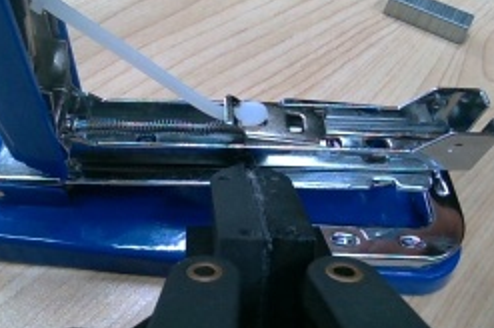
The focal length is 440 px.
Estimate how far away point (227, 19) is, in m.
0.184
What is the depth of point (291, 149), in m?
0.106
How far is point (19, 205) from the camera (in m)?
0.111
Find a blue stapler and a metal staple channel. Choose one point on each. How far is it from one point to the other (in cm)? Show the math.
Blue stapler: pixel (91, 195), depth ≈ 11.2 cm
Metal staple channel: pixel (435, 17), depth ≈ 18.8 cm
Difference in the image plane ≈ 15.1 cm
Depth difference = 18.8 − 11.2 = 7.6 cm
Distance = √(difference in the image plane² + depth difference²) = √(15.1² + 7.6²) = 16.9 cm
